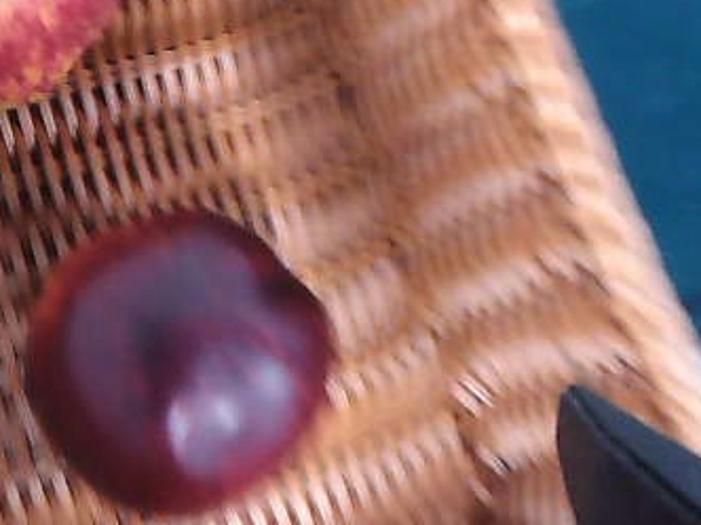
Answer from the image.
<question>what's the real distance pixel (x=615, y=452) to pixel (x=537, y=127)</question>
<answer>Approx. 4.3 in</answer>
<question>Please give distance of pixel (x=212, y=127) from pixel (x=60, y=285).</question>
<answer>Approx. 2.7 in</answer>
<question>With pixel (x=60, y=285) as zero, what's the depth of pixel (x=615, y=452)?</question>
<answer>Approx. -3.1 in</answer>
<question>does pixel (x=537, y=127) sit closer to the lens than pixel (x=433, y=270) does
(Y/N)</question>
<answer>Y</answer>
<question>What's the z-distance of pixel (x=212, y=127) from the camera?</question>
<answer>Approx. 9.4 in</answer>
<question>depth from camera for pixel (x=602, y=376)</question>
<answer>Approx. 8.2 in</answer>
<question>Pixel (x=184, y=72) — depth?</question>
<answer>Approx. 9.4 in</answer>
